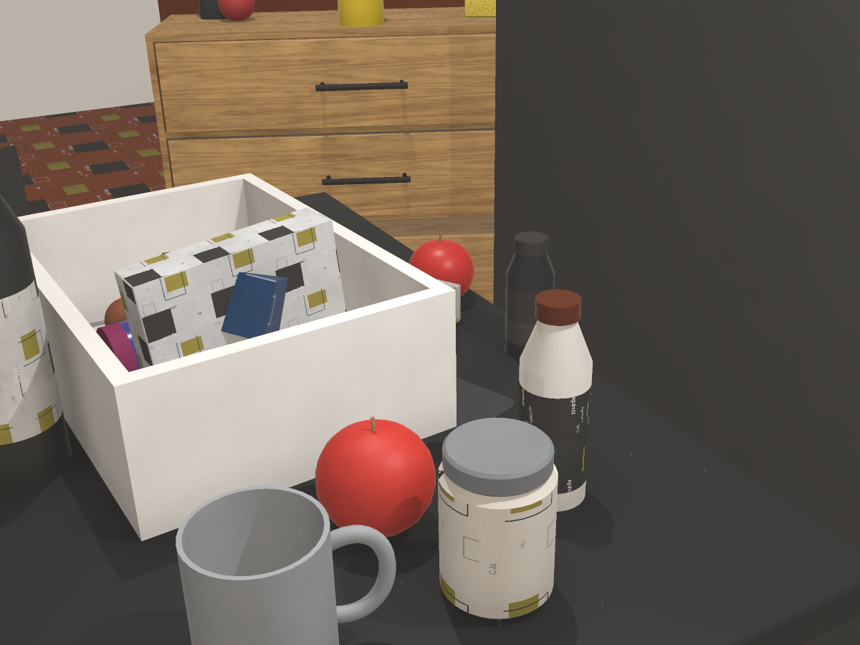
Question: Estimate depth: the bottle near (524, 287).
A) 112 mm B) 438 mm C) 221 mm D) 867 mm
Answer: D

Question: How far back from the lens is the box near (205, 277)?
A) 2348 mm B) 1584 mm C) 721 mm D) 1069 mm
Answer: C

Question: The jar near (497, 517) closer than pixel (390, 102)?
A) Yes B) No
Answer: A

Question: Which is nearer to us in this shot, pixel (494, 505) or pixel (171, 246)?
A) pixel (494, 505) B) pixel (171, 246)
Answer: A

